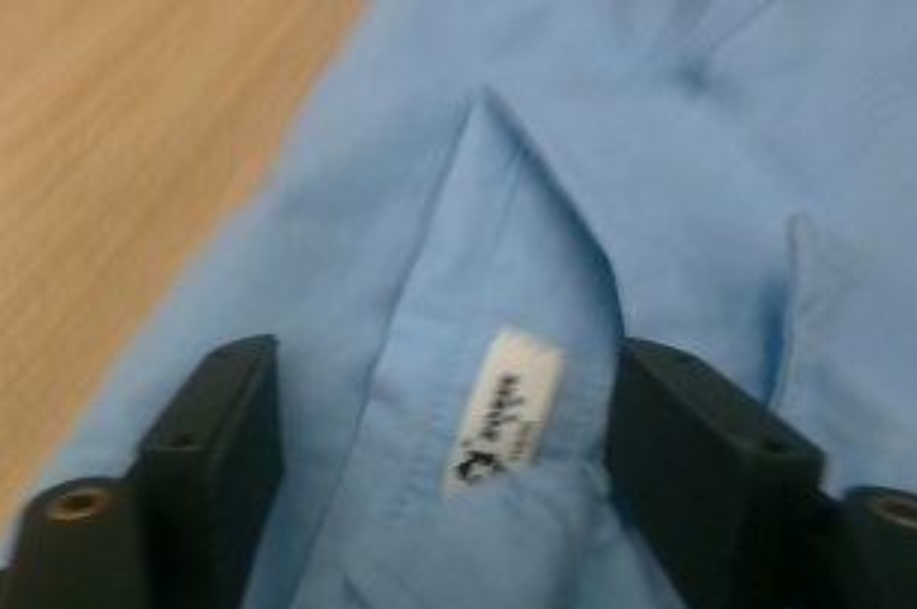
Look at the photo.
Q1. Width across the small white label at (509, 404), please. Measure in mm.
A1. 13mm

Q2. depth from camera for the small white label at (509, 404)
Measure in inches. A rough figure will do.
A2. 4in

